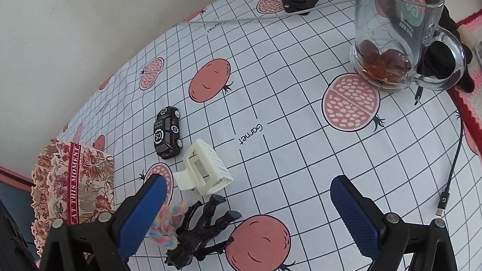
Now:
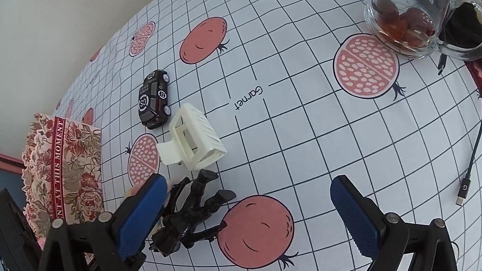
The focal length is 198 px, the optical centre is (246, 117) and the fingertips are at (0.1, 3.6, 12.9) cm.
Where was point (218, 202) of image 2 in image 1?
[227, 220]
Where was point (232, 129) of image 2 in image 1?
[237, 161]
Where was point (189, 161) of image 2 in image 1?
[201, 188]
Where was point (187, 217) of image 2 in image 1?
[199, 234]
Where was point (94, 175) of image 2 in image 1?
[108, 197]
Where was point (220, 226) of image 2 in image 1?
[228, 241]
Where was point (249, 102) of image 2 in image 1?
[251, 137]
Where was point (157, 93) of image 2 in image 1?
[170, 127]
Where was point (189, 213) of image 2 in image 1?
[201, 231]
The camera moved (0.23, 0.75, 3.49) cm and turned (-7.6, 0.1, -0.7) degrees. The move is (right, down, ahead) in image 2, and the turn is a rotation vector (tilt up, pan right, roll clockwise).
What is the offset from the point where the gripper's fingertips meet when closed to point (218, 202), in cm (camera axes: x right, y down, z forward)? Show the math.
Match in image 1: (227, 220)
Lens distortion: too large to triangulate
Estimated depth: about 13.9 cm
Right of the camera: about -2.2 cm
Down from the camera: about 6.4 cm
Offset = (right, down, depth) - fingertips = (-2.2, 6.4, 13.9) - (0.1, 3.6, 12.9) = (-2.3, 2.8, 1.0) cm
Would closing now pinch that exact spot? no
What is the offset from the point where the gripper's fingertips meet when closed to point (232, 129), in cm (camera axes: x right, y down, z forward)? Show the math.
Match in image 1: (237, 161)
Lens distortion: small
Corrected for the turn = (237, 161) rotated by (7.6, -0.1, 0.7) degrees = (236, 134)
Disparity in y = 134 - 129 = 5 px, too small to triangulate
Estimated depth: about 17.9 cm
Right of the camera = (x - centre x) * depth / focal length = (232 - 246) * 17.9 / 198 = -1.3 cm
Down from the camera = (y - centre y) * depth / focal length = (129 - 117) * 17.9 / 198 = 1.1 cm
Offset = (right, down, depth) - fingertips = (-1.3, 1.1, 17.9) - (0.1, 3.6, 12.9) = (-1.4, -2.5, 5.0) cm
Would closing now pinch that exact spot? no
